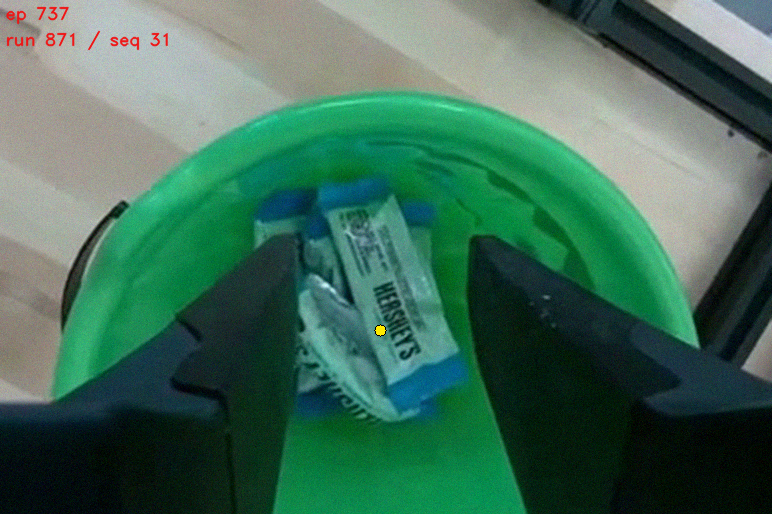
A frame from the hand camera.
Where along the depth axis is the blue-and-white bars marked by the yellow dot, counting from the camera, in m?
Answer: 0.254
